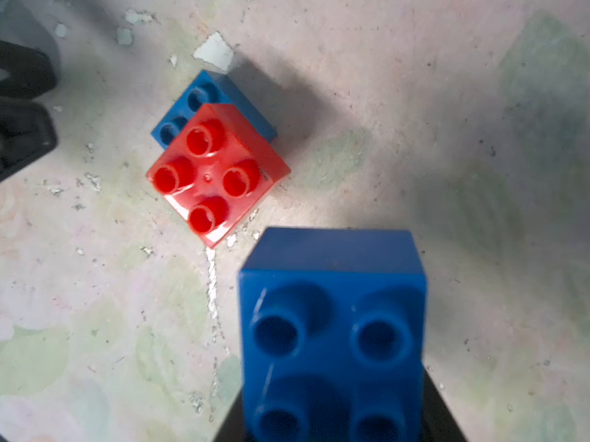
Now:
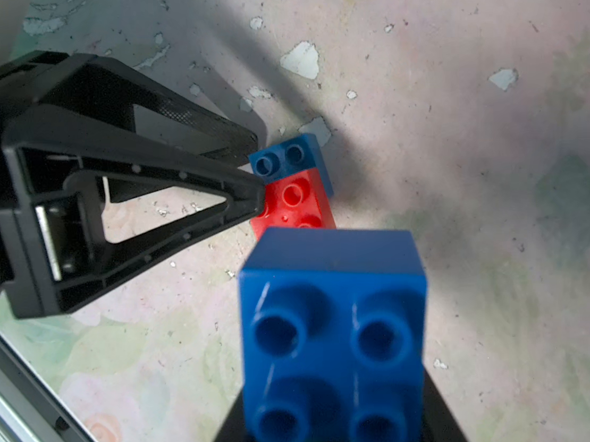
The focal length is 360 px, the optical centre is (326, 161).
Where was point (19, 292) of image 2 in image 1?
moved
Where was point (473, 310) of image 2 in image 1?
[442, 241]
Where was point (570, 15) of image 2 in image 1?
out of view
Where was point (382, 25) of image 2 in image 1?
out of view
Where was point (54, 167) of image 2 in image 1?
moved
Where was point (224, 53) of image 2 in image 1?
out of view
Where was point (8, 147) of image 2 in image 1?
out of view
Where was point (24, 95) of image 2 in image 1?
moved
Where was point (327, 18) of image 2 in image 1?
out of view
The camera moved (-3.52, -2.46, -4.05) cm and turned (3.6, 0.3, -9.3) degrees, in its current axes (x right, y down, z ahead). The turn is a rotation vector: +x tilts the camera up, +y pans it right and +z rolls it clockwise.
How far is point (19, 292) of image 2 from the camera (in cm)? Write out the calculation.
Match in image 1: it moved, so can't triangulate
Depth by eye: about 11.6 cm
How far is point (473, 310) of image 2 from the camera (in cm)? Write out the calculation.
Match in image 1: (442, 241)
Lens distortion: small, but non-square pixels can throw off triangulation
Depth by eye: about 18.1 cm
